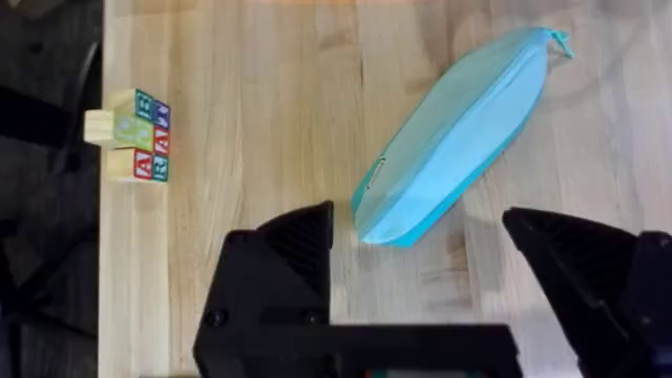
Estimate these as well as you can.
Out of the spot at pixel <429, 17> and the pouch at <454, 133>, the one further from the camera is the spot at pixel <429, 17>.
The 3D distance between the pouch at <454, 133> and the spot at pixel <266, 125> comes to 21.6 cm.
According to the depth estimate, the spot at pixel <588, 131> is 36.6 cm from the camera.
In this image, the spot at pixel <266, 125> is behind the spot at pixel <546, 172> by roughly 5.7 cm.
